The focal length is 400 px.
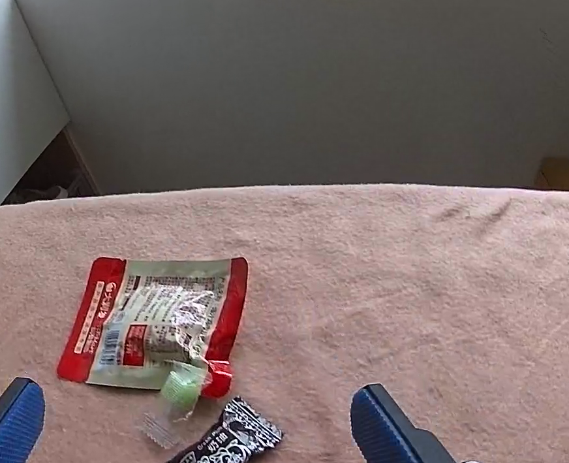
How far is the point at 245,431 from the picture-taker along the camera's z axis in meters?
0.151

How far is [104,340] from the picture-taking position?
7.49 inches

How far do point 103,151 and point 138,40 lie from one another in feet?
0.919

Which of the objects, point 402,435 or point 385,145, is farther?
point 385,145

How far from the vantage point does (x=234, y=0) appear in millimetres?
566

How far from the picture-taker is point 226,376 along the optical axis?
0.169m

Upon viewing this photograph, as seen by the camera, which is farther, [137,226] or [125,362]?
[137,226]

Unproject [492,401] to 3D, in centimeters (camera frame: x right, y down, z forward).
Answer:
(9.9, 7.1, 15.3)

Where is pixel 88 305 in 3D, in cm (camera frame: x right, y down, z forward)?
(-11.2, 4.2, 20.8)

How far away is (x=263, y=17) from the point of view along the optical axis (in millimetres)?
583

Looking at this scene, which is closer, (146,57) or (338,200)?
(338,200)

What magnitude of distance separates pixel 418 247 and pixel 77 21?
68.8 centimetres

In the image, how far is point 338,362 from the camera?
178 mm

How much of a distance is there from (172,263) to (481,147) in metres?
0.685

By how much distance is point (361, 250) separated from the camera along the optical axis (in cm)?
22.5

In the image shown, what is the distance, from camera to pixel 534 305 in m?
0.186

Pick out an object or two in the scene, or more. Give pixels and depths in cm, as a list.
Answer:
- black candy wrapper (220,458): 14.0 cm
- red-bordered pouch (156,321): 18.5 cm

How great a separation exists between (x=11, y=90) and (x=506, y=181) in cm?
96.5
